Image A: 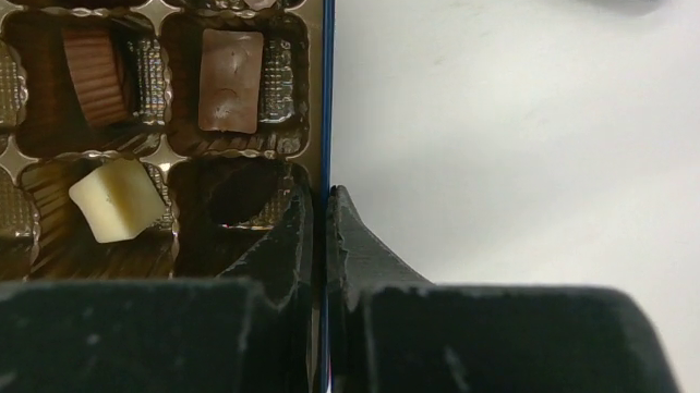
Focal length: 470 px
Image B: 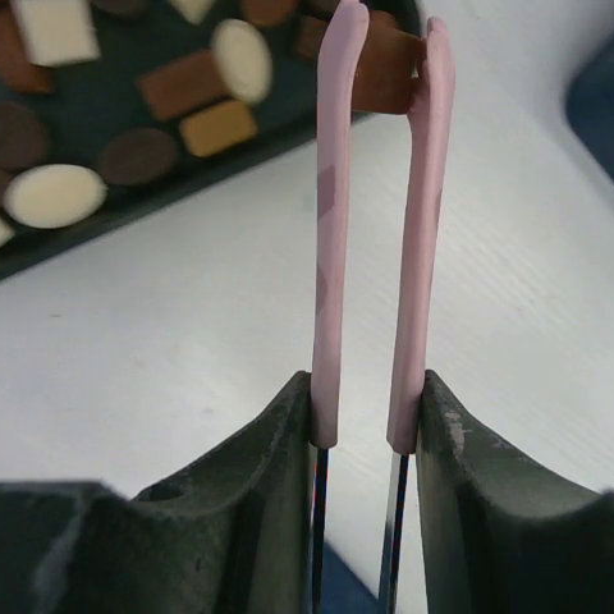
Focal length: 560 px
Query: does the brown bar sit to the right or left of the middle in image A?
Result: Left
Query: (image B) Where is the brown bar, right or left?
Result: Left
